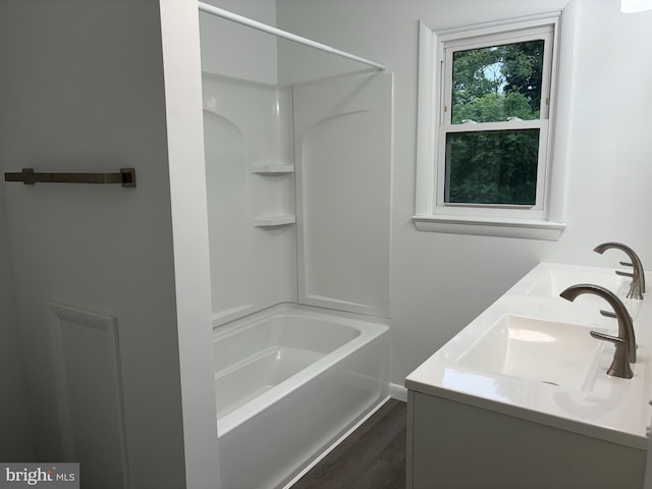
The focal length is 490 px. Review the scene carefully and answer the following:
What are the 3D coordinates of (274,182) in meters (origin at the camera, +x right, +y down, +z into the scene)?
(-0.33, -0.40, 3.16)

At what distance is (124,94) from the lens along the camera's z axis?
1.38 m

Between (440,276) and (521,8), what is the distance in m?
1.39

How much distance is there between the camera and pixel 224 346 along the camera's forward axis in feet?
9.16

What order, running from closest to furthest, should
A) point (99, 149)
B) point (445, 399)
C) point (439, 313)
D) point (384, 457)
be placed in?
point (445, 399) < point (99, 149) < point (384, 457) < point (439, 313)

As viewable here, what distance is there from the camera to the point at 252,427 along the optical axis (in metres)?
1.87

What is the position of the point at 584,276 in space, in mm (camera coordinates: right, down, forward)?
(1156, 144, 2189)

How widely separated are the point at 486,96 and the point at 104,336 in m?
2.10

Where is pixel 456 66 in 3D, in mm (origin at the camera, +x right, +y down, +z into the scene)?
(695, -944, 2598)

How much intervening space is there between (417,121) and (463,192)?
46 centimetres

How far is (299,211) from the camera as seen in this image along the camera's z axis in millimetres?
3168

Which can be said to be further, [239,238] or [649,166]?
[239,238]

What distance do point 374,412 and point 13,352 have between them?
1824 mm

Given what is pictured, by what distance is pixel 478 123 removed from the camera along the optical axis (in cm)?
254

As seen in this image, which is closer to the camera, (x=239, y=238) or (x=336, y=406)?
(x=336, y=406)

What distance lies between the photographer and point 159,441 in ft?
4.93

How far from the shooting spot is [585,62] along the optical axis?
220cm

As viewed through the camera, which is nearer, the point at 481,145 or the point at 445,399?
the point at 445,399

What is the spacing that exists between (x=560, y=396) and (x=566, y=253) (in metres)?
1.43

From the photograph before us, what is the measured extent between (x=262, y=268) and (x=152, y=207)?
1787 millimetres

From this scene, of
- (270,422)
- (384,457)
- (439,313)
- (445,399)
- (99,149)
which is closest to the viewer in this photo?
(445,399)

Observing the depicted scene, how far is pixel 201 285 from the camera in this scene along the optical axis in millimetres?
1446

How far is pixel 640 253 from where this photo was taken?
2.20 meters
